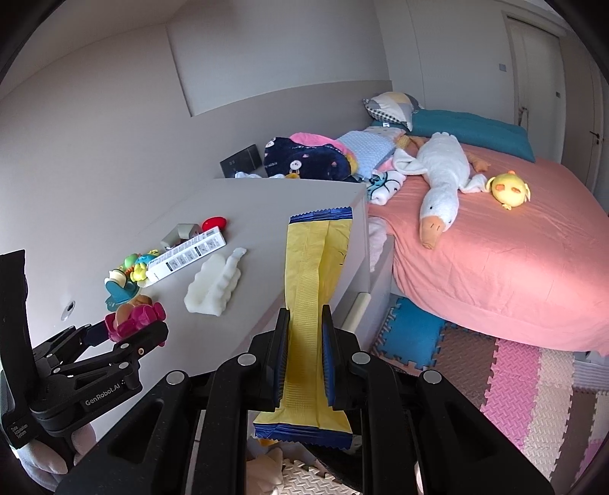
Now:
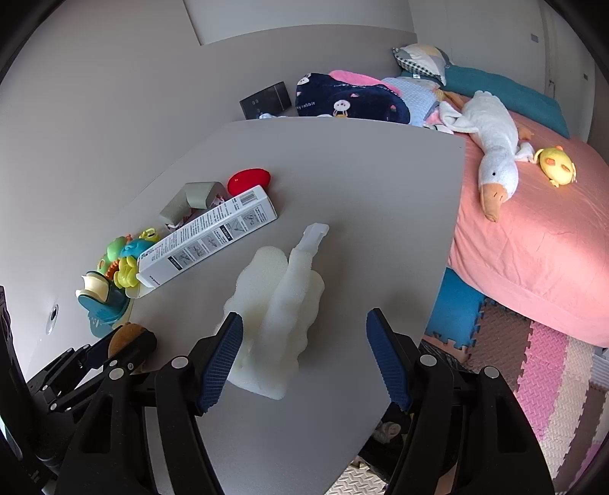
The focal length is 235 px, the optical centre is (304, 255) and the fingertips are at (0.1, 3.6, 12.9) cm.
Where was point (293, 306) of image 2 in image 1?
[223, 284]
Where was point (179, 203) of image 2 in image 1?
[173, 235]
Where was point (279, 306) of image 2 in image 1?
[216, 285]
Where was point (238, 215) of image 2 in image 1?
[204, 241]
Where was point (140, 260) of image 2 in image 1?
[149, 264]
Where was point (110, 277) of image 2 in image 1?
[127, 274]
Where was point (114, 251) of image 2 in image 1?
[130, 260]
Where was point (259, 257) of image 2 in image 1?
[209, 261]
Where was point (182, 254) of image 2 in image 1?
[173, 262]
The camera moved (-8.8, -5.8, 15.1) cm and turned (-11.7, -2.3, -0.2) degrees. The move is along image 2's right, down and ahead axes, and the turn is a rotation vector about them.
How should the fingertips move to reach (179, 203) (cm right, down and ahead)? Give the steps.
In image 1: (173, 235)
Lens distortion: too large to triangulate
Depth ≈ 22.3 cm
Right of the camera ≈ -13.6 cm
Down from the camera ≈ -5.7 cm
From the fingertips = (right, down, depth) - fingertips = (-13.6, -5.7, 22.3) - (0.1, 3.6, 12.9) = (-13.7, -9.3, 9.4) cm
Would the fingertips close on that exact spot? no
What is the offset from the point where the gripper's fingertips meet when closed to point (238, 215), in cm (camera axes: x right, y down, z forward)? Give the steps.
In image 1: (204, 241)
Lens distortion: too large to triangulate
Depth ≈ 19.0 cm
Right of the camera ≈ -5.5 cm
Down from the camera ≈ -3.4 cm
From the fingertips = (right, down, depth) - fingertips = (-5.5, -3.4, 19.0) - (0.1, 3.6, 12.9) = (-5.6, -7.0, 6.1) cm
Would the fingertips close on that exact spot? no
